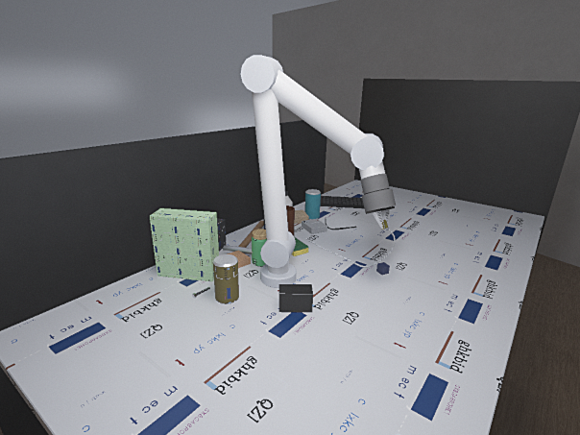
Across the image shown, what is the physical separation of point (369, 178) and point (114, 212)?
88.8 cm

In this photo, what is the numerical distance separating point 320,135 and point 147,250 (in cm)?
126.7

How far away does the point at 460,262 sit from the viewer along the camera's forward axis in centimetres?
121.0

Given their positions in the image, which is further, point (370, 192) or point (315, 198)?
point (315, 198)

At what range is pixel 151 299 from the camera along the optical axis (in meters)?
0.970

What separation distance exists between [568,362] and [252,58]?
2463 millimetres

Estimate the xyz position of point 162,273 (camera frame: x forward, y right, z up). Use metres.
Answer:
(1.075, -0.389, -0.170)

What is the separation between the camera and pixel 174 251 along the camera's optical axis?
1040mm

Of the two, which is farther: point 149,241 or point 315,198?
point 315,198

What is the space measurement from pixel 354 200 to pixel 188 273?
97.7cm

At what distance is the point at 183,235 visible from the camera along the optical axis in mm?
1016

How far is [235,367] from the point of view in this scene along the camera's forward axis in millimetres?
748

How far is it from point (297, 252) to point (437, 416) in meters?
0.668

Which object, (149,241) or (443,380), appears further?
(149,241)

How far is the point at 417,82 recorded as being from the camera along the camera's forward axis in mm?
1824

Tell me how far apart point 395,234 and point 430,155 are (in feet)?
2.281

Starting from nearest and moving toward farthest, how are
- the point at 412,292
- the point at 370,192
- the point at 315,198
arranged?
the point at 370,192 < the point at 412,292 < the point at 315,198

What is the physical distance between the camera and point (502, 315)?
93.9 cm

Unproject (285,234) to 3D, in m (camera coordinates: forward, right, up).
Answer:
(1.008, -0.013, -0.049)

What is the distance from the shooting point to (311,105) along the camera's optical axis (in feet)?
2.901

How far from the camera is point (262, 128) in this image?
897mm

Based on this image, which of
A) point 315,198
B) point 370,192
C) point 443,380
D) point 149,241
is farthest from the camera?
point 315,198

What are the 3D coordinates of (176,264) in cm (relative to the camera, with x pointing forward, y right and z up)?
(105.6, -34.2, -14.1)
